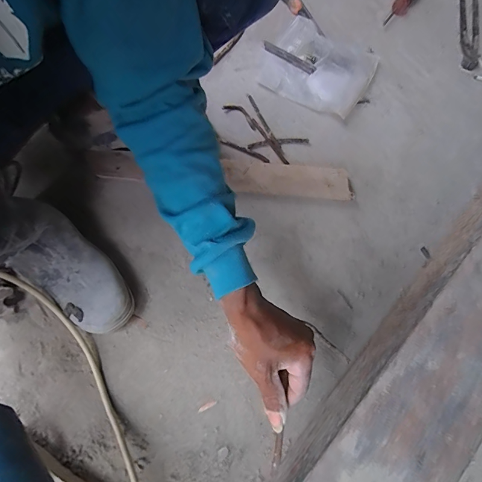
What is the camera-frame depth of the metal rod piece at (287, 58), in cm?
68.5
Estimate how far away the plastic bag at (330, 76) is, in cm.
66.7
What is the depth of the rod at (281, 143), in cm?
63.1
